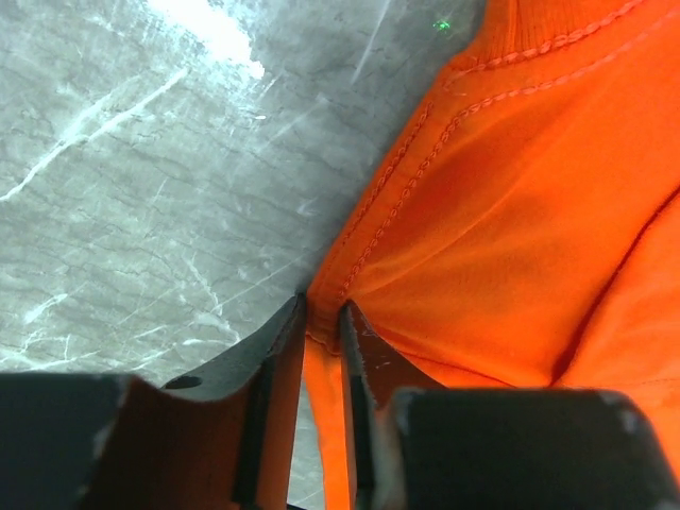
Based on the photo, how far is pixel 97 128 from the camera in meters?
0.113

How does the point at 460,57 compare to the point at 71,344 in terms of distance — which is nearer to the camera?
the point at 460,57

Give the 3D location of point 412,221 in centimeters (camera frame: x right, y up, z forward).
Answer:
(2.2, 1.1, 12.4)

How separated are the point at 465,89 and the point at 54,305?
16.0 cm

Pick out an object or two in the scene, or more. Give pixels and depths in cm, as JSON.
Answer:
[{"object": "orange cloth", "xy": [510, 213], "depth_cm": 12.2}]

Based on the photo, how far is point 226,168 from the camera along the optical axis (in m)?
0.119

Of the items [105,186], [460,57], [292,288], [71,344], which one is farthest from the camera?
[71,344]

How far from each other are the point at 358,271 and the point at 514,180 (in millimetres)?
54

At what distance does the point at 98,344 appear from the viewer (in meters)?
0.168

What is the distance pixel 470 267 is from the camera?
135 mm

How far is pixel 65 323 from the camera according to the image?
0.161 meters

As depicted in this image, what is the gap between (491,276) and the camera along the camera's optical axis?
0.451ft

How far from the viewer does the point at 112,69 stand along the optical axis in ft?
0.339

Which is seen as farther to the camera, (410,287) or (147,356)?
(147,356)

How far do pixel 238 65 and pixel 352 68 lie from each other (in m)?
0.028

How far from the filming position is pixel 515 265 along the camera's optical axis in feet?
0.440

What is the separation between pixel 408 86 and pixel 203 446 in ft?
0.302

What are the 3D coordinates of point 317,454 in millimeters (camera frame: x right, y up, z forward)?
(-11, -104, 219)
